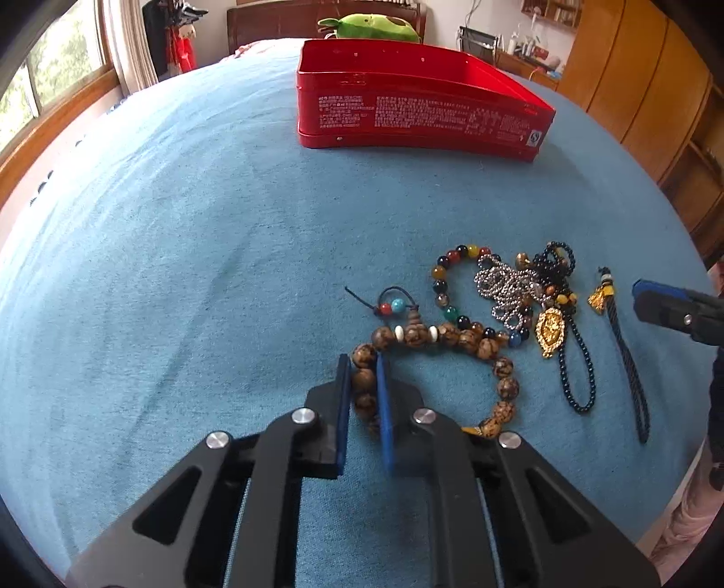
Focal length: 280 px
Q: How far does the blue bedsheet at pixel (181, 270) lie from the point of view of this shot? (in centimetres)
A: Roughly 13.8 centimetres.
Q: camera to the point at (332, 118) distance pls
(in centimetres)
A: Roughly 18.2 centimetres.
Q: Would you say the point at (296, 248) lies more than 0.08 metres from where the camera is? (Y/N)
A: Y.
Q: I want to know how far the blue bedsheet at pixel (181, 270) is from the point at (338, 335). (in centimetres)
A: Roughly 10.1 centimetres.
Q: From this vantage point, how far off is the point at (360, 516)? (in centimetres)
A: Roughly 9.1 centimetres.
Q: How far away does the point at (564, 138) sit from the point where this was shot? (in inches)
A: Roughly 11.9 inches.
